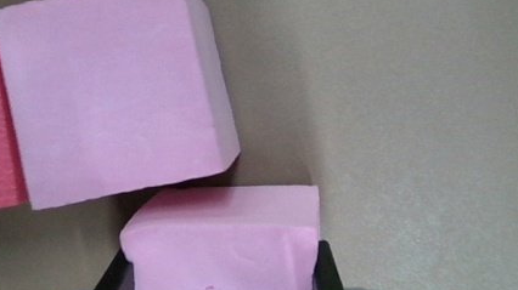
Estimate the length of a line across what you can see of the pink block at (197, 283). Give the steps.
True size ≈ 5.1 cm
Edges: (135, 283), (311, 283)
Size in the image = 311 - 135 = 176 px
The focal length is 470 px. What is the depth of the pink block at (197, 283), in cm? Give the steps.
Depth = focal length * true size / size in the image = 470 * 5.1 / 176 = 13.6 cm
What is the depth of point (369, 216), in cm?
19.5
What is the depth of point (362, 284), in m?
0.20
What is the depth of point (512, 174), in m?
0.19
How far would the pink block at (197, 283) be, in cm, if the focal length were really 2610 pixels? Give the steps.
Depth = focal length * true size / size in the image = 2610 * 5.1 / 176 = 75.6 cm
